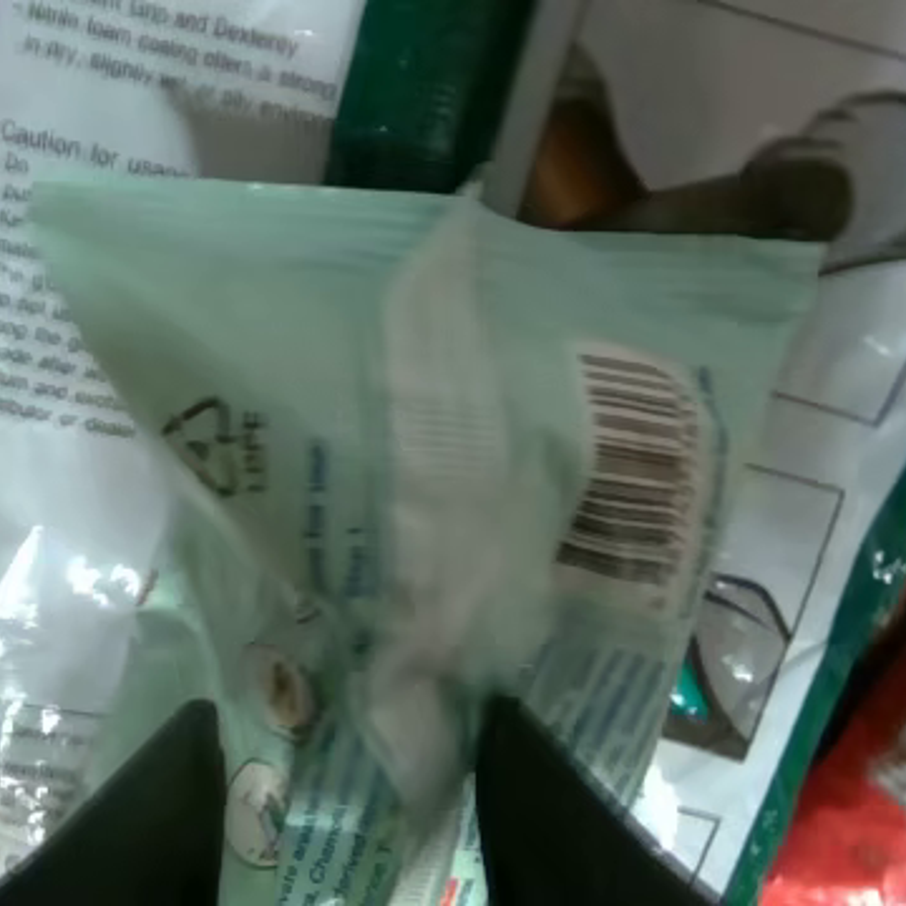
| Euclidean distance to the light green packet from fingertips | 4.6 cm |
